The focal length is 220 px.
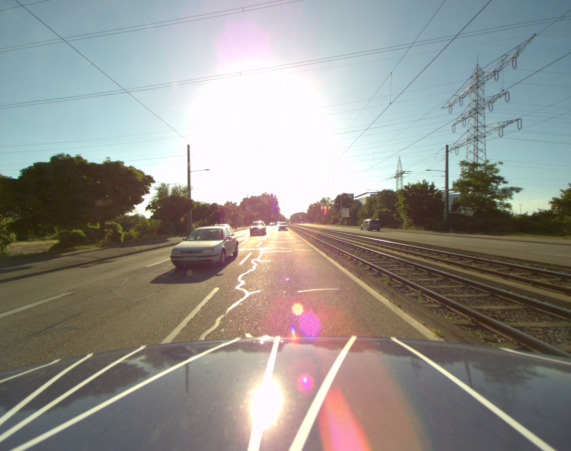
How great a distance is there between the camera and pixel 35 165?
11455mm

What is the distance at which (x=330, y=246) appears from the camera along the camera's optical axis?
15564 mm

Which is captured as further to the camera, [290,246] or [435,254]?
[290,246]

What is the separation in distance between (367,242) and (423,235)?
10.7 m

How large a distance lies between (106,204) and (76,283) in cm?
956

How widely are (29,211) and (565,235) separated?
3724 cm

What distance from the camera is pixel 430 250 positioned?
12749mm

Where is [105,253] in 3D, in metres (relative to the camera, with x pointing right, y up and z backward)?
(-9.82, -1.53, -11.89)

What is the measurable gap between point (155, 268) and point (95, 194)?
8123 millimetres

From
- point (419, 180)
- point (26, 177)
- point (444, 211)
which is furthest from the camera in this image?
point (419, 180)

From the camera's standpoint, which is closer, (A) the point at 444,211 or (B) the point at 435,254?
(B) the point at 435,254

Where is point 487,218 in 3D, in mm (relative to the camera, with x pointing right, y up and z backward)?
(22611, 751, -25983)

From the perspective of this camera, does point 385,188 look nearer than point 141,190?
No

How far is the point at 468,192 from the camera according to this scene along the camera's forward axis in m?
27.8

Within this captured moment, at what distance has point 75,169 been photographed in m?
11.7

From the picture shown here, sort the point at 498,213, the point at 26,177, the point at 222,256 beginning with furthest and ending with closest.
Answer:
the point at 498,213
the point at 26,177
the point at 222,256

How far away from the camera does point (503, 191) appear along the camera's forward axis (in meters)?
26.6

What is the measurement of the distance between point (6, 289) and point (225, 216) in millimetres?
47754

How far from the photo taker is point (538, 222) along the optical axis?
21.2 meters

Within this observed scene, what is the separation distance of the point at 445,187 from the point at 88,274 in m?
37.0

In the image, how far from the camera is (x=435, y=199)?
109ft

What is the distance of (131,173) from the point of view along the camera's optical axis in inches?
527

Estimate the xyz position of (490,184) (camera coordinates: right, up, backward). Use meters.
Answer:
(22.99, 4.61, -26.02)
